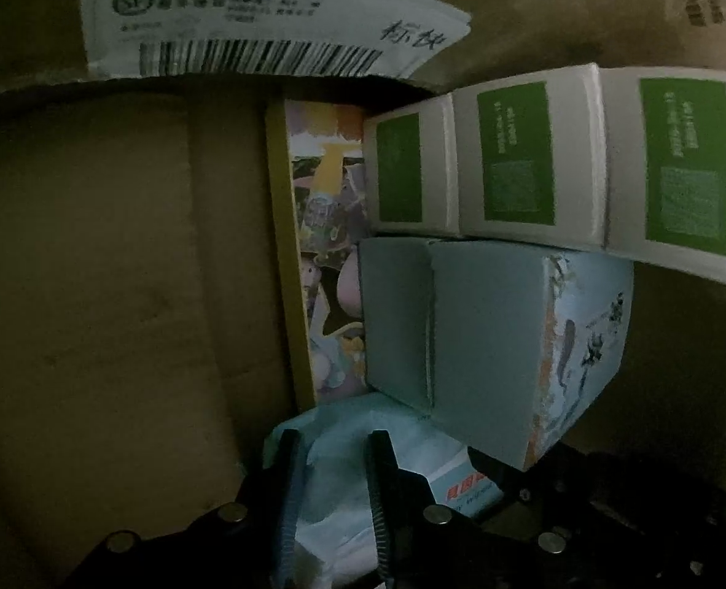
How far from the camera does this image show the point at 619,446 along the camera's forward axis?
22.6cm

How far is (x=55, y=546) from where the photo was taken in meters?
0.116

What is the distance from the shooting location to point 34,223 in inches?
4.34

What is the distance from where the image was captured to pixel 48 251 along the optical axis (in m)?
0.116

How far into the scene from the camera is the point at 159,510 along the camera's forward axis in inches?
5.98

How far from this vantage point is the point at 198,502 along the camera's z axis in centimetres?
16.4

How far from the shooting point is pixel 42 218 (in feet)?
0.369
